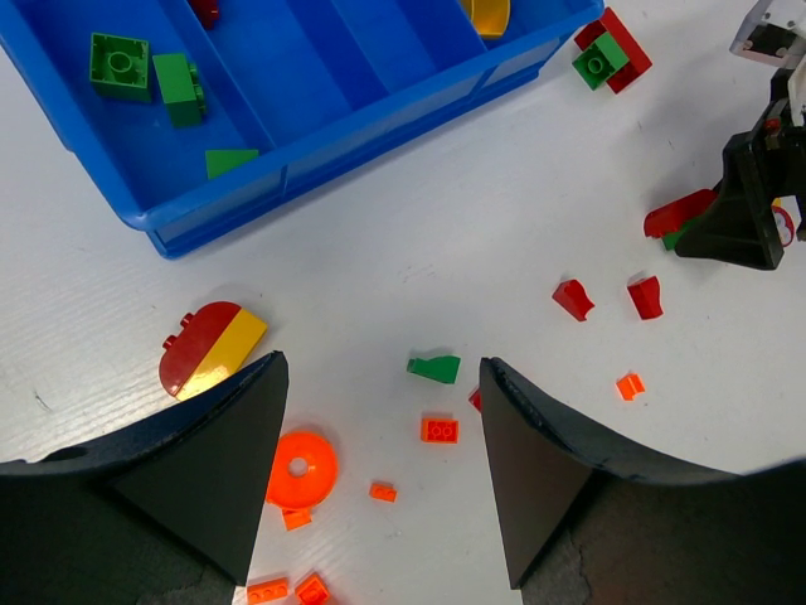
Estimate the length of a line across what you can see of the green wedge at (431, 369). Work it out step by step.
True span ~ 3.6 cm
Endpoints: (407, 369), (457, 369)
Span in pixels = 457 - 407 = 50 px
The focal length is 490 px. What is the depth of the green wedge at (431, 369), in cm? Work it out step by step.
Depth = focal length * true span / span in pixels = 490 * 3.6 / 50 = 35.3 cm
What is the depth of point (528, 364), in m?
0.381
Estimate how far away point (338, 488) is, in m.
0.328
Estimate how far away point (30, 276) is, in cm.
29.3
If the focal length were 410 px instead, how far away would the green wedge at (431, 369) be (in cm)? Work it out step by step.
Depth = focal length * true span / span in pixels = 410 * 3.6 / 50 = 29.5 cm
